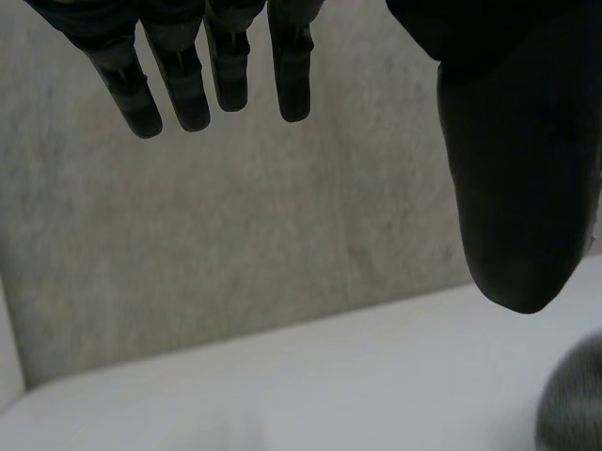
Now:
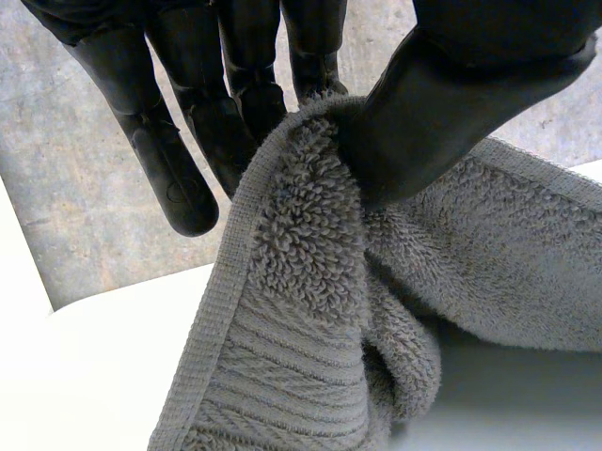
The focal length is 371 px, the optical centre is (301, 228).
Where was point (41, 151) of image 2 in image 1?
[37, 239]
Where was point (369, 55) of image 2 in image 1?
[350, 156]
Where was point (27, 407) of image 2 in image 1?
out of view
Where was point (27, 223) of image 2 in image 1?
[15, 304]
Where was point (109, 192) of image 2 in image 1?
[95, 277]
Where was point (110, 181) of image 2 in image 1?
[97, 268]
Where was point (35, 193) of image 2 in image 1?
[26, 276]
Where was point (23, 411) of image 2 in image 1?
out of view
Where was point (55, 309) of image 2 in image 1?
[29, 389]
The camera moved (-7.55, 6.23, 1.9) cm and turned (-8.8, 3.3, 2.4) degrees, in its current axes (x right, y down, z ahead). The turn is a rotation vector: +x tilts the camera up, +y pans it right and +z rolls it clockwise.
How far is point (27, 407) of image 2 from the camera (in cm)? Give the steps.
In image 1: out of view, so can't triangulate
Depth ≈ 33.7 cm
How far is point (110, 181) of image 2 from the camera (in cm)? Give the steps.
In image 1: (97, 268)
Lens distortion: small
Corrected for the turn = (97, 268) rotated by (8.8, -3.3, -2.4) degrees = (70, 220)
Parallax in x = 70 - 110 = -40 px
Pixels from centre = 70 - 301 = -231 px
Depth = (focal length * move right - pixels from centre * move ahead) / parallax = (371 * (-7.55) - (-231) * 1.9) / (-40) = (-2801.05 - (-438.9)) / (-40) = -2362.15 / (-40) = 59.1 cm
